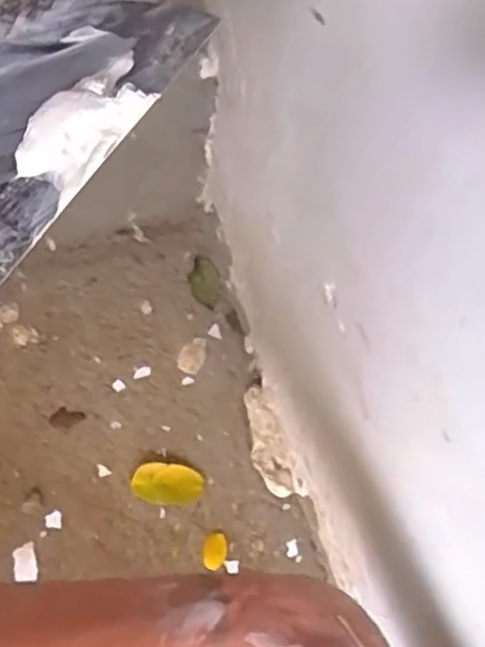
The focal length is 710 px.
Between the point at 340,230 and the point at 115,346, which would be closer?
the point at 340,230

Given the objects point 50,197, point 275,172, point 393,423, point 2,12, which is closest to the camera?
point 50,197

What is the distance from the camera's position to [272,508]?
0.582 meters

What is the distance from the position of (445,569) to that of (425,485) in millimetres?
44

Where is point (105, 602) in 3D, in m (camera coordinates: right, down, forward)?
(-0.064, 0.128, 0.331)

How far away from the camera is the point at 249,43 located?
44.2 centimetres

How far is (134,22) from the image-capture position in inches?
7.80

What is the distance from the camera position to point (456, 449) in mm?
323

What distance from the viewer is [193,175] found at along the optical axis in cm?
63.6

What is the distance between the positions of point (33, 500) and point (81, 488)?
3.9 cm

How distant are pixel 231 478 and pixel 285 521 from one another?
0.053 metres

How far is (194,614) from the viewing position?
338 mm

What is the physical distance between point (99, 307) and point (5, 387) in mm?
109

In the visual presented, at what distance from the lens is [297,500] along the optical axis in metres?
0.584

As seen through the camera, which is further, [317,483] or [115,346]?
[115,346]

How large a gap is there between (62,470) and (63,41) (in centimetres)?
44.0

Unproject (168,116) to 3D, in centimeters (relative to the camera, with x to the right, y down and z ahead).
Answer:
(-6.1, -17.1, 56.9)

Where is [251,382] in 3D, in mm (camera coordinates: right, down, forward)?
(7, 50, 619)

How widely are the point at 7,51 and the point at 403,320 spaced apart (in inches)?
8.45

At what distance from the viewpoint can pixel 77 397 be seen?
604mm

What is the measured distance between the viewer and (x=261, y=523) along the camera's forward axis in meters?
0.576

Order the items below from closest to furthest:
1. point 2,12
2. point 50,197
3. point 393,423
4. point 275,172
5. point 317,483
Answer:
point 50,197, point 2,12, point 393,423, point 275,172, point 317,483

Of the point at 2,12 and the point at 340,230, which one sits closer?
the point at 2,12
